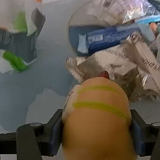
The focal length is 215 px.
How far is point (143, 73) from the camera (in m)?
0.20
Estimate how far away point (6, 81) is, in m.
0.24
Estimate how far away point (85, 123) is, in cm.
11.4
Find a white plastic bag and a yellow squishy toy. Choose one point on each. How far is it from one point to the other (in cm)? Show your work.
White plastic bag: at (10, 24), depth ≈ 19.5 cm
Yellow squishy toy: at (98, 130), depth ≈ 11.0 cm
Difference in the image plane ≈ 11.3 cm
Depth difference = 19.5 - 11.0 = 8.5 cm
Distance = sqrt(difference in the image plane^2 + depth difference^2) = sqrt(11.3^2 + 8.5^2) = 14.1 cm
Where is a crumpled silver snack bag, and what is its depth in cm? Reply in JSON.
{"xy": [127, 70], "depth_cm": 19.9}
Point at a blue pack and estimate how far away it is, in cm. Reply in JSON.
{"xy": [107, 38], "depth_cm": 27.4}
